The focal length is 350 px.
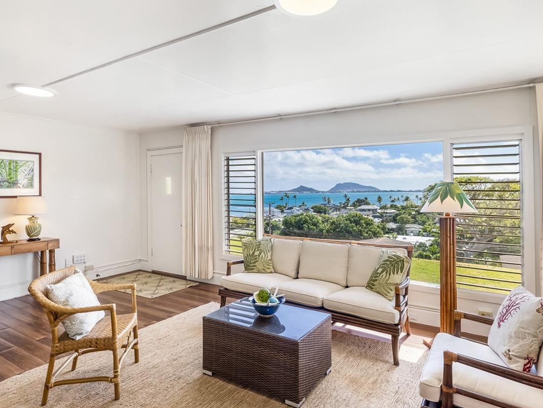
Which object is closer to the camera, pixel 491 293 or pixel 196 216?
pixel 491 293

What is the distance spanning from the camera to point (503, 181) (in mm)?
3409

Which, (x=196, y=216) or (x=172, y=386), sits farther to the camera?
(x=196, y=216)

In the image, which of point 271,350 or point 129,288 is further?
point 129,288

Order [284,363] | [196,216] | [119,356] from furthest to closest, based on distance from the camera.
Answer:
[196,216] > [119,356] > [284,363]

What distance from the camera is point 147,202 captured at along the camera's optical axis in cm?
648

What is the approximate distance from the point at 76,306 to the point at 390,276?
8.73 ft

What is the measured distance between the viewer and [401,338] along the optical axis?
11.3 feet

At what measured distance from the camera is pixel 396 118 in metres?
4.00

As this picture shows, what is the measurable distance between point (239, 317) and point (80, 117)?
3955 millimetres

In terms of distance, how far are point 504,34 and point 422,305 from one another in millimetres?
2798

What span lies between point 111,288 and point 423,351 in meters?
2.74

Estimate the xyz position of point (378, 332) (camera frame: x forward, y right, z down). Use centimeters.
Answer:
(321, 100, 119)

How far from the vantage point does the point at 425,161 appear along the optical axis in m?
3.92

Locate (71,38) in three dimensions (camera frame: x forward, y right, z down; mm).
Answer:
(2346, -1344, -1117)

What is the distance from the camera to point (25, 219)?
500cm

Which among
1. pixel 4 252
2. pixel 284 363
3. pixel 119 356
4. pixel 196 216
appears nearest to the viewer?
pixel 284 363

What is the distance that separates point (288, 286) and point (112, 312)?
1733 millimetres

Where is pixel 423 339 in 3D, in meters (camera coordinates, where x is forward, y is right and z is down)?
(3.44, 1.52, 1.35)

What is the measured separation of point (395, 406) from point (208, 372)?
1433 mm

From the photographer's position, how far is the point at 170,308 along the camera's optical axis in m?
4.42

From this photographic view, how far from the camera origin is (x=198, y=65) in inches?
113

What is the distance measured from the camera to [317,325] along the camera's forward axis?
2.63 m
